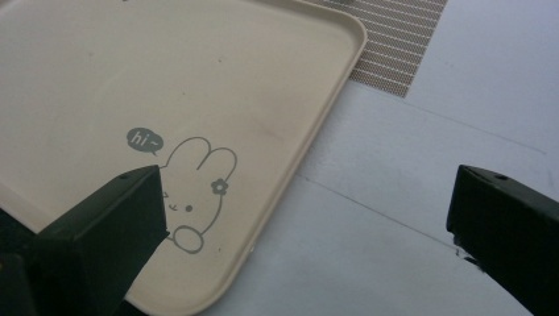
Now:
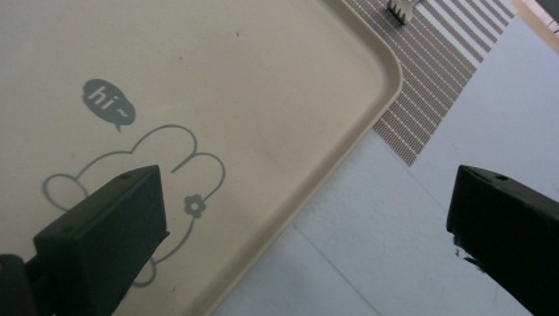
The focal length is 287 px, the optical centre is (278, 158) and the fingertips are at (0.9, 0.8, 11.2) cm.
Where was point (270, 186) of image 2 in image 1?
[275, 154]
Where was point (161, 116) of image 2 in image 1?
[180, 135]
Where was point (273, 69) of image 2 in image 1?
[254, 72]
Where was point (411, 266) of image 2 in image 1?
[435, 179]
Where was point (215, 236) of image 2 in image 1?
[241, 203]
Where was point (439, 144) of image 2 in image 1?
[430, 68]
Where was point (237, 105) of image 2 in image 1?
[233, 108]
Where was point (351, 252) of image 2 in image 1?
[366, 184]
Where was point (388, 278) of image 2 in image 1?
[412, 196]
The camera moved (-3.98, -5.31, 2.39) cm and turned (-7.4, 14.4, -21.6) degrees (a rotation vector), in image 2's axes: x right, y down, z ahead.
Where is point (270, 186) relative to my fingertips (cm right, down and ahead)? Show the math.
Match in image 1: (275, 154)
Lens distortion: small
Without the rotation = (275, 154) rotated by (7.4, -14.4, 21.6) degrees = (211, 102)
Parallax in y = 102 - 186 = -84 px
Pixels from centre = 102 - 158 = -56 px
Depth = (focal length × move down - pixels from centre × move ahead) / parallax = (287 × (-5.31) - (-56) × 2.39) / (-84) = (-1523.97 - (-133.84)) / (-84) = -1390.13 / (-84) = 16.5 cm
Right of the camera = (x - centre x) × depth / focal length = (270 - 278) × 16.5 / 287 = -0.5 cm
Down from the camera = (y - centre y) × depth / focal length = (186 - 158) × 16.5 / 287 = 1.6 cm
From the fingertips = (right, down, depth) - fingertips = (-0.5, 1.6, 16.5) - (0.9, 0.8, 11.2) = (-1.4, 0.8, 5.3) cm
Between the fingers? no
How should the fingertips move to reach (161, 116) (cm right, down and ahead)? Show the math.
Match in image 1: (180, 135)
Lens distortion: small
Without the rotation = (180, 135) rotated by (7.4, -14.4, 21.6) degrees = (114, 37)
Parallax in y = 37 - 116 = -79 px
Pixels from centre = 37 - 158 = -121 px
Depth = (focal length × move down - pixels from centre × move ahead) / parallax = (287 × (-5.31) - (-121) × 2.39) / (-79) = (-1523.97 - (-289.19)) / (-79) = -1234.78 / (-79) = 15.6 cm
Right of the camera = (x - centre x) × depth / focal length = (161 - 278) × 15.6 / 287 = -6.4 cm
Down from the camera = (y - centre y) × depth / focal length = (116 - 158) × 15.6 / 287 = -2.3 cm
From the fingertips = (right, down, depth) - fingertips = (-6.4, -2.3, 15.6) - (0.9, 0.8, 11.2) = (-7.3, -3.1, 4.4) cm
Between the fingers? no
